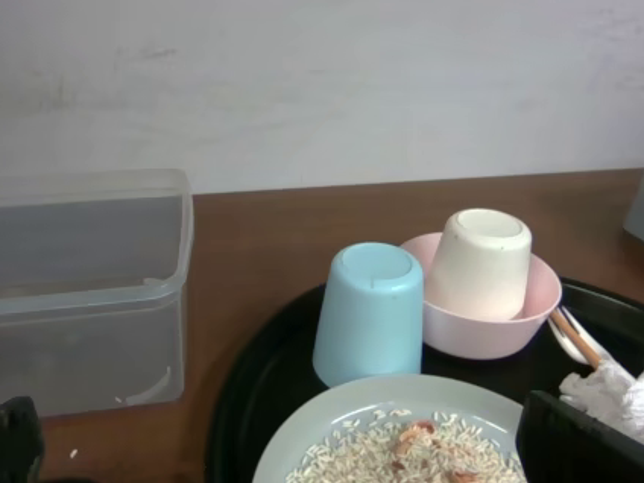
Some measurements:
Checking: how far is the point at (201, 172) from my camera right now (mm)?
About 601 millimetres.
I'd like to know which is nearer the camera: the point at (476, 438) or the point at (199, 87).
The point at (476, 438).
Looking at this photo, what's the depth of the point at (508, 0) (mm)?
About 585 millimetres.
